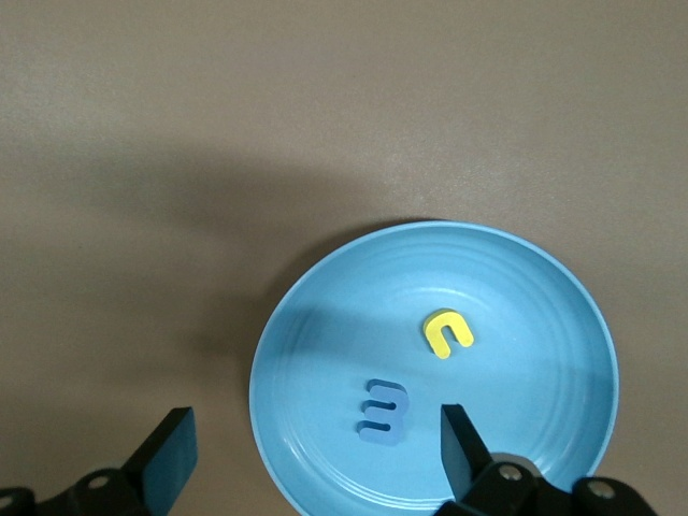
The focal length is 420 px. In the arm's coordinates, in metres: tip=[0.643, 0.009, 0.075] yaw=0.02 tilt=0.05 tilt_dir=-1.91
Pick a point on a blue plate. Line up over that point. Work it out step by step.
Blue plate: at (535, 378)
Spot straight below the gripper: (327, 345)
Error right in the picture ~ 0.119 m
Error up in the picture ~ -0.021 m
Picture right, in the arm's axes = (cos(yaw), sin(yaw)) = (cos(0.02), sin(0.02)) = (1.000, 0.020)
Picture up, in the arm's axes = (-sin(yaw), cos(yaw)) = (-0.020, 1.000)
Move = error right * picture right + error up * picture up = 0.119 * (1.000, 0.020) + (-0.021) * (-0.020, 1.000) = (0.119, -0.019) m
Target = tip + move = (0.643, 0.009) + (0.119, -0.019) = (0.762, -0.010) m
Distance to move = sqrt(0.119**2 + (-0.019)**2) = 0.121 m
Lined up to begin with (within 0.02 m)? 0.121 >= 0.02, so no
